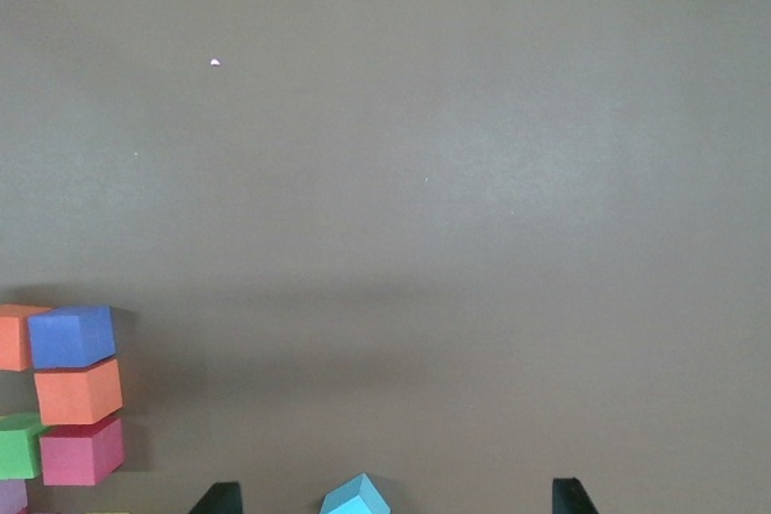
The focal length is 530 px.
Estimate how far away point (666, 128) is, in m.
0.601
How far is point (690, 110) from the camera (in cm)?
59.7
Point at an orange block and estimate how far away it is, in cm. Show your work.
Pixel: (84, 395)
Endpoints: (75, 369), (84, 422)
Size in the image = sqrt((84 - 75)^2 + (422 - 369)^2) = 54 px
True size: about 6.3 cm
Depth = focal length * true size / size in the image = 530 * 6.3 / 54 = 61.8 cm
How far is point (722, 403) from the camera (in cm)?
64.9
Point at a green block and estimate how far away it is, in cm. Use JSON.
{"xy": [18, 454], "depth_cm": 60.0}
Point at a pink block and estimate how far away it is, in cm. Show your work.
Pixel: (79, 454)
Endpoints: (80, 426), (85, 484)
Size in the image = sqrt((85 - 80)^2 + (484 - 426)^2) = 58 px
True size: about 6.7 cm
Depth = focal length * true size / size in the image = 530 * 6.7 / 58 = 61.2 cm
